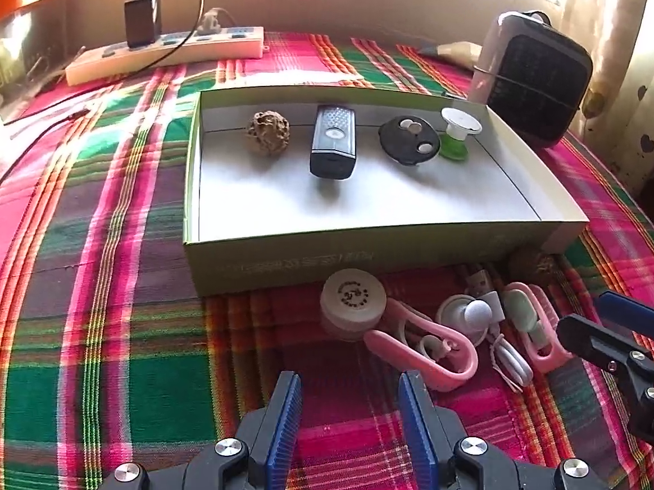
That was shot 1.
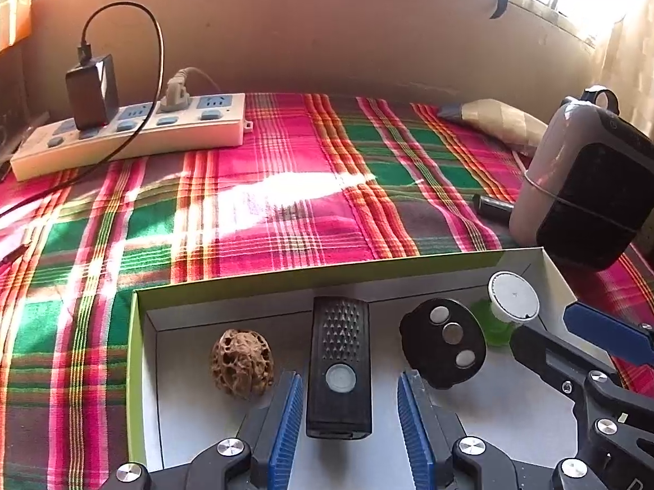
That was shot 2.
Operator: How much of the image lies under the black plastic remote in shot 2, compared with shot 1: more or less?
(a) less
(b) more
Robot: (a)
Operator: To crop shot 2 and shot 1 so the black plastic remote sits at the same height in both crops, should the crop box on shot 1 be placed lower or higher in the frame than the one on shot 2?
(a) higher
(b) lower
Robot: (a)
